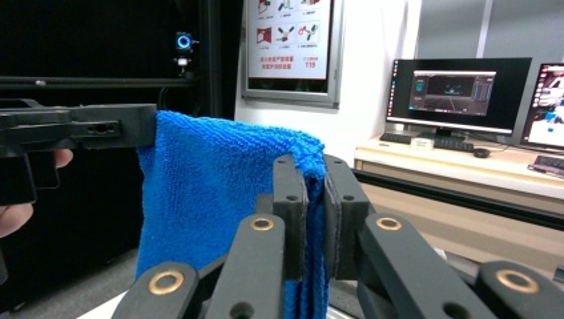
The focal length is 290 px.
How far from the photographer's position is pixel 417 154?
129.6 cm

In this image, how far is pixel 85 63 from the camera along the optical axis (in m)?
1.146

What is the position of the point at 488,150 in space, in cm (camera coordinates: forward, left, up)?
(126.9, -91.7, 3.7)

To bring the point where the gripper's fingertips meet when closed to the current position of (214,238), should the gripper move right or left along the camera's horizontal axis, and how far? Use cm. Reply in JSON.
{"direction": "left", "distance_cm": 4.7}

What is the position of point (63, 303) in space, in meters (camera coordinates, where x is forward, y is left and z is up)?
(1.314, 0.999, -0.663)

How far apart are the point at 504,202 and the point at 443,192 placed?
16.2 cm

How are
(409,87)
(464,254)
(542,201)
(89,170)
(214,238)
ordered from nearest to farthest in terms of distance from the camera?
(214,238), (542,201), (464,254), (89,170), (409,87)

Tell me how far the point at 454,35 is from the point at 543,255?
119.5cm

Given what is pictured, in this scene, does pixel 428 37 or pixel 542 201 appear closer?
pixel 542 201

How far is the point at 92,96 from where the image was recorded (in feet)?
3.880

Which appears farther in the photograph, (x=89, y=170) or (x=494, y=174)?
(x=89, y=170)

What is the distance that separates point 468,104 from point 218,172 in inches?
64.90

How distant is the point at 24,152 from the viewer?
0.145 m

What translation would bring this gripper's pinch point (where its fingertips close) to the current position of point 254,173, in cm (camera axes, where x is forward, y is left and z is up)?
(1.8, 2.1, 0.0)

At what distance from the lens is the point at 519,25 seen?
1.453 m

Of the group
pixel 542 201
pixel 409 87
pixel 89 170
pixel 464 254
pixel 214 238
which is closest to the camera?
pixel 214 238

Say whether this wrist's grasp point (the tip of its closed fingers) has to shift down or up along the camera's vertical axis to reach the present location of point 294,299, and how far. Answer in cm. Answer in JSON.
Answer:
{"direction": "down", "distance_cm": 3.7}

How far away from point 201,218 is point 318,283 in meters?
0.103

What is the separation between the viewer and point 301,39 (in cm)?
143.1

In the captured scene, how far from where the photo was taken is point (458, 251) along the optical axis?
1259mm

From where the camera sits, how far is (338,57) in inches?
50.85

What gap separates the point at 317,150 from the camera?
0.352ft

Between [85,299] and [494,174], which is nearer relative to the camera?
[494,174]

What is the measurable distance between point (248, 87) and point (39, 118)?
63.07 inches

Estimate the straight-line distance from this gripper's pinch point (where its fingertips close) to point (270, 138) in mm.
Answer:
23

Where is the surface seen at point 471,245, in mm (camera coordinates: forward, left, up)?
(1223, -810, -367)

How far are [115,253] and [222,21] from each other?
1.334 meters
